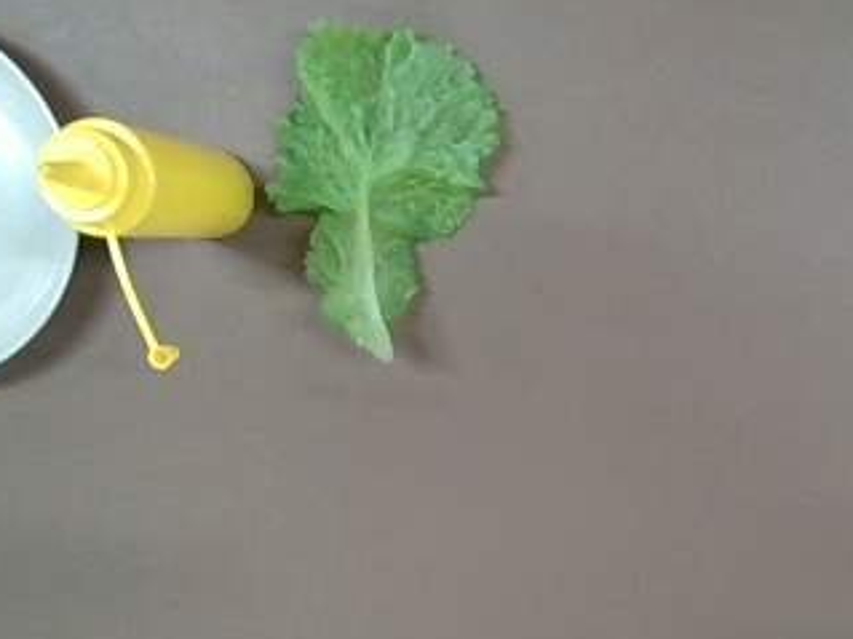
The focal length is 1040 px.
the green lettuce leaf est. width ... 10.6 centimetres
the green lettuce leaf range from camera ... 53.8 centimetres
the yellow squeeze bottle z distance from camera ... 42.0 centimetres
